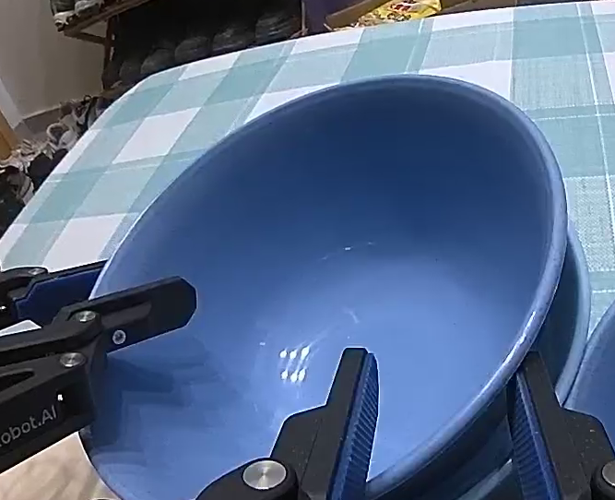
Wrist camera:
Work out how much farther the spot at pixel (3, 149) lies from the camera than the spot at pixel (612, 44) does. 1691 mm
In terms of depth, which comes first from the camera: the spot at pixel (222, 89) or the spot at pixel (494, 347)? the spot at pixel (494, 347)
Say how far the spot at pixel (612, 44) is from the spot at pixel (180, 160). 376 mm
